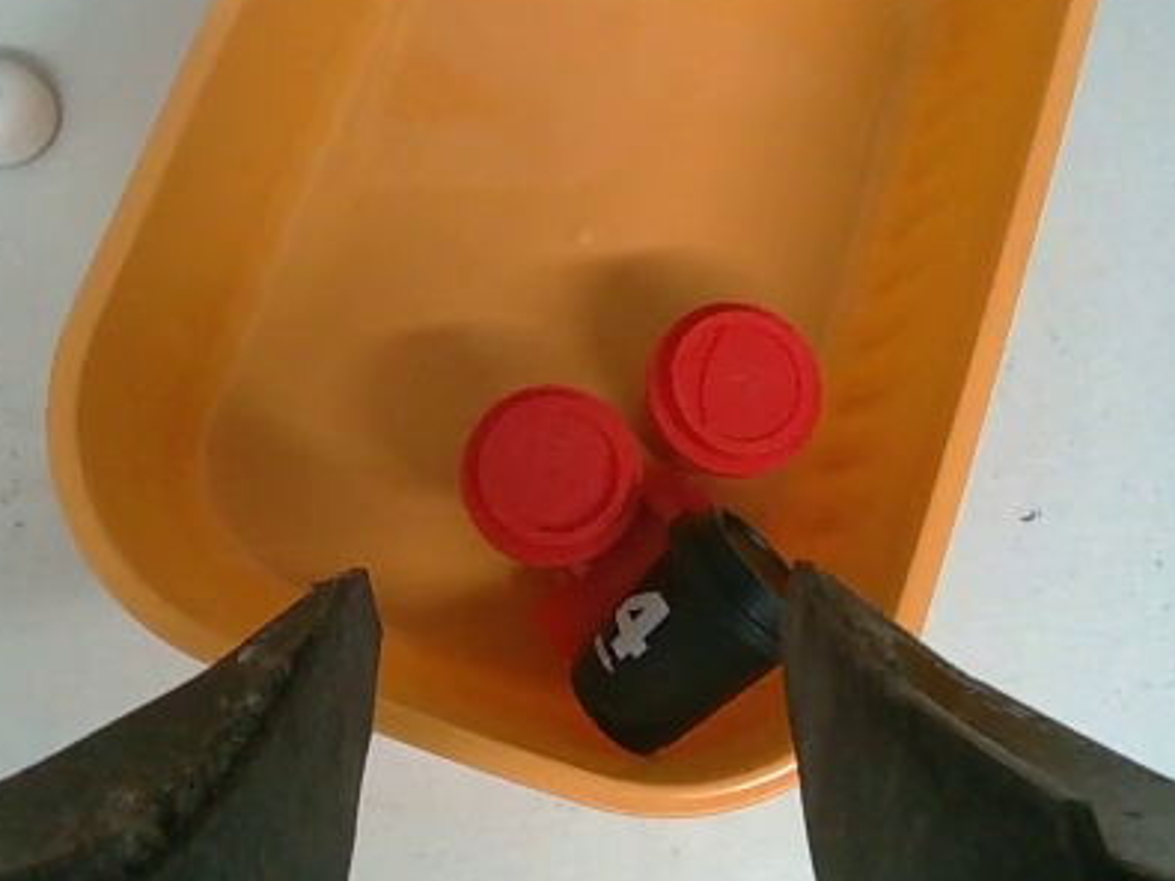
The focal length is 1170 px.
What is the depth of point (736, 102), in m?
0.293
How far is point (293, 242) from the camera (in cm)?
27.8
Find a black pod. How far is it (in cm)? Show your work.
Location: (691, 638)
Opposite edges: (620, 742), (762, 540)
Size in pixels = √((762 − 620)² + (742 − 540)²) = 247 px
Actual size ≈ 4.7 cm
Distance from the camera = focal length × actual size / size in pixels = 1170 × 4.7 / 247 = 22.3 cm
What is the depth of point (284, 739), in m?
0.095
